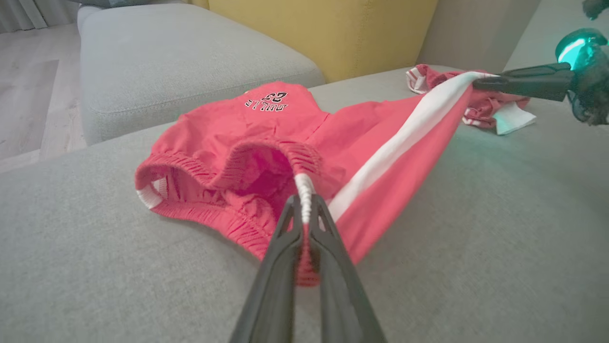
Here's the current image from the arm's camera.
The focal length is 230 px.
(1) Compute the depth of pixel 486,48 in camera coordinates. Tell me briefly.
Solution: It's roughly 60.2 cm from the lens.
(2) depth from camera for pixel 552,203
Tell me briefly.
Solution: Pixel 552,203 sits about 23.9 cm away.
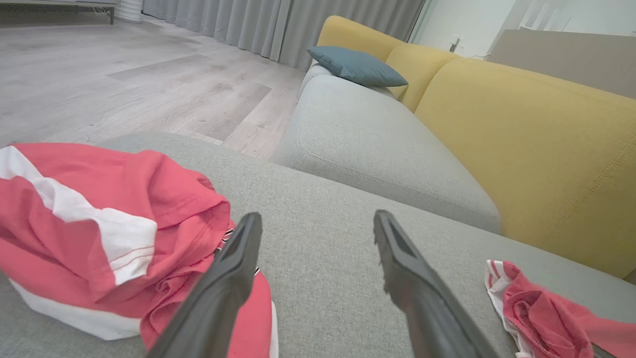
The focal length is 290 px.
(3) Compute the depth of pixel 134,109 in camera coordinates. Tell me briefly.
Solution: It's roughly 123.3 cm from the lens.
(4) depth from camera for pixel 176,105
Tell me briefly.
Solution: Pixel 176,105 sits about 141.9 cm away.
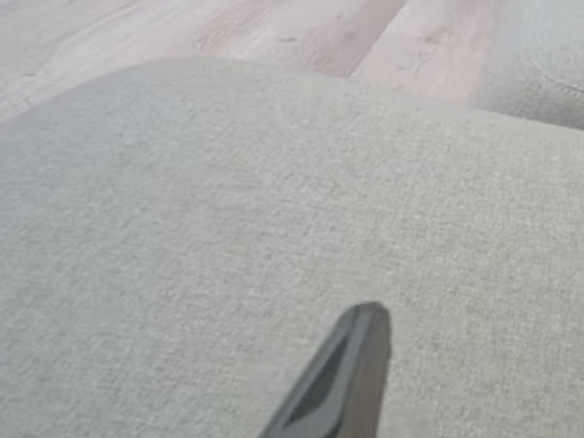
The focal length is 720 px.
(5) Compute the depth of pixel 190,87 in camera coordinates. Tell me briefly.
Solution: It's roughly 45.0 cm from the lens.
(6) depth from camera for pixel 426,384
Tell me briefly.
Solution: Pixel 426,384 sits about 23.7 cm away.
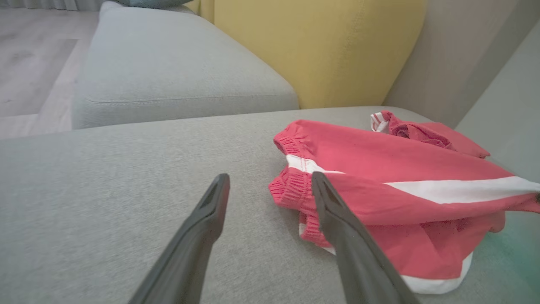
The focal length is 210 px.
(7) Compute the depth of pixel 265,191 in camera coordinates. Tell me briefly.
Solution: It's roughly 22.4 cm from the lens.
(8) depth from camera for pixel 85,169
Tell me briefly.
Solution: Pixel 85,169 sits about 21.1 cm away.
